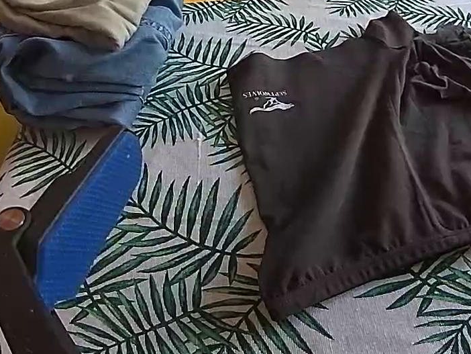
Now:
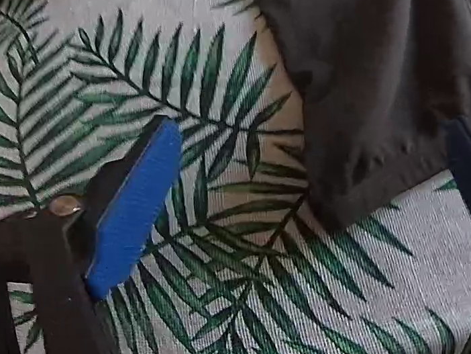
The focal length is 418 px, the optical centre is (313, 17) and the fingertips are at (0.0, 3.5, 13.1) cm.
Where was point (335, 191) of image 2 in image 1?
[275, 295]
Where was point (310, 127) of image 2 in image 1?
[266, 253]
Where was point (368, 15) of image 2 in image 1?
[323, 169]
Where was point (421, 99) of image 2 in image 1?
[353, 232]
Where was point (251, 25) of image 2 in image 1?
[238, 180]
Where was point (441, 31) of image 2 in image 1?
[377, 180]
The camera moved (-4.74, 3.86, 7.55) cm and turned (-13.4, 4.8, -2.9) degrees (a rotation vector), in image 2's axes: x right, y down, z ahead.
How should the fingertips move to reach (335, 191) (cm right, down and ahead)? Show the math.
Same point in image 1: (275, 295)
Lens distortion: too large to triangulate
Depth by eye ≈ 12.8 cm
Right of the camera ≈ 0.7 cm
Down from the camera ≈ 5.7 cm
Offset = (right, down, depth) - fingertips = (0.7, 5.7, 12.8) - (0.0, 3.5, 13.1) = (0.7, 2.2, -0.3) cm
Between the fingers? no
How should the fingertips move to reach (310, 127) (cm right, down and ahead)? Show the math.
Same point in image 1: (266, 253)
Lens distortion: too large to triangulate
Depth by eye ≈ 15.2 cm
Right of the camera = (x - centre x) * depth / focal length = (310 - 313) * 15.2 / 418 = -0.1 cm
Down from the camera = (y - centre y) * depth / focal length = (127 - 17) * 15.2 / 418 = 4.0 cm
Offset = (right, down, depth) - fingertips = (-0.1, 4.0, 15.2) - (0.0, 3.5, 13.1) = (-0.1, 0.5, 2.1) cm
Between the fingers? no
